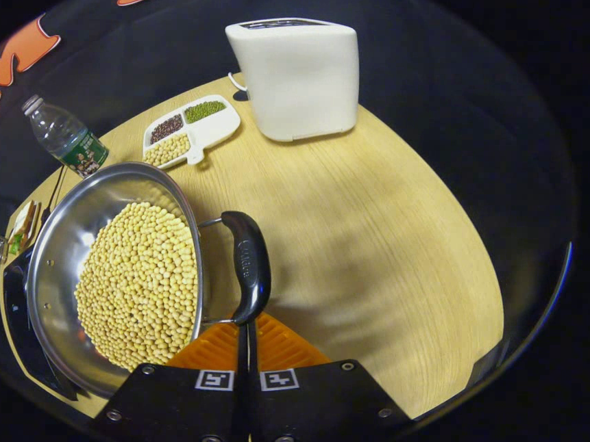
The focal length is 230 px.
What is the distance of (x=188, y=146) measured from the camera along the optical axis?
0.791 feet

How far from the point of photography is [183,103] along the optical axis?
344mm

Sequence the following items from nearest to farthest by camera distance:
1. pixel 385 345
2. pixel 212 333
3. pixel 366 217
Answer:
pixel 212 333 < pixel 385 345 < pixel 366 217

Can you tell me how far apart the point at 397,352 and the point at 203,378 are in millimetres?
148

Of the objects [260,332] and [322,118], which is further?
[322,118]

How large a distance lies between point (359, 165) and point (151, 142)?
0.962ft

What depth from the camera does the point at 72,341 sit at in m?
0.124

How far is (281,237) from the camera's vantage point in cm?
18.8

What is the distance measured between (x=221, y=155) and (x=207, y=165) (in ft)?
0.069

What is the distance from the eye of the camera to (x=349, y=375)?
2.48 inches

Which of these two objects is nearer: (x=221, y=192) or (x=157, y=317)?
(x=157, y=317)

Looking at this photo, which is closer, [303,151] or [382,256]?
[382,256]

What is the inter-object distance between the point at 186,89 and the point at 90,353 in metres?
0.628

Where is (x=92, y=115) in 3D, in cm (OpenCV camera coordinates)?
(-47.6, -32.4, 33.3)

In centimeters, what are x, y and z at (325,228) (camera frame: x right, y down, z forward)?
(2.6, 0.6, 19.0)

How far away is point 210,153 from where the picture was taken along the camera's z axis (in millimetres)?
250

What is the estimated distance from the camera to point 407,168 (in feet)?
0.722

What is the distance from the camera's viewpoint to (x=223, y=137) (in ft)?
0.808

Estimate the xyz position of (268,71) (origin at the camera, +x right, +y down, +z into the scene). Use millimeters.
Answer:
(-13, -155, 163)

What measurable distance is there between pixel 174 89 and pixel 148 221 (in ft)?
1.449

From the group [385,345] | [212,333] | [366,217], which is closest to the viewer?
[212,333]

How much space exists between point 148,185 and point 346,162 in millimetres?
206

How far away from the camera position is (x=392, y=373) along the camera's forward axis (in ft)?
0.405
